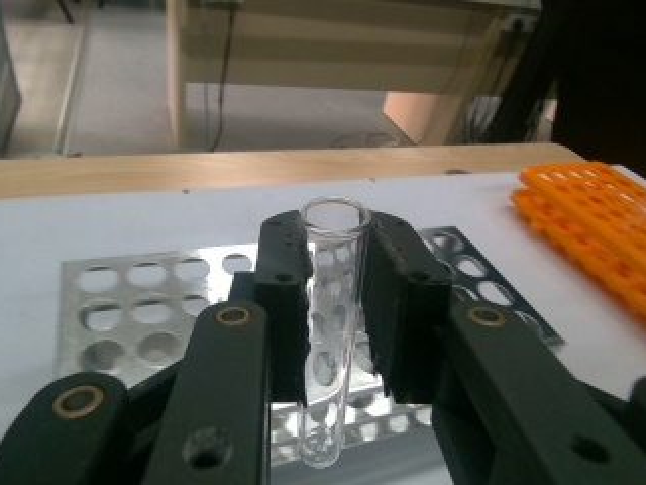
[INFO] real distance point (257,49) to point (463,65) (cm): 78
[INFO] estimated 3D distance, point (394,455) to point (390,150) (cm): 42
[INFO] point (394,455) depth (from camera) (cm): 25
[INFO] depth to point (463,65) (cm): 167
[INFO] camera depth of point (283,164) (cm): 50
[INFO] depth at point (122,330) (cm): 19
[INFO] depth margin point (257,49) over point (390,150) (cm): 81
